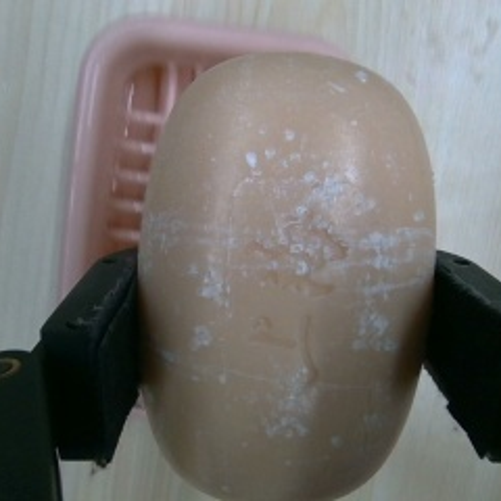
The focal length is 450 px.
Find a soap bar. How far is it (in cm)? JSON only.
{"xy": [287, 243], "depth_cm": 7.2}
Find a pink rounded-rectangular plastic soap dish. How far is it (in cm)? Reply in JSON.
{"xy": [149, 55], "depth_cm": 14.4}
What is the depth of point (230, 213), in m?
0.073
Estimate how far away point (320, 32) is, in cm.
15.9
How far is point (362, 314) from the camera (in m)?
0.075
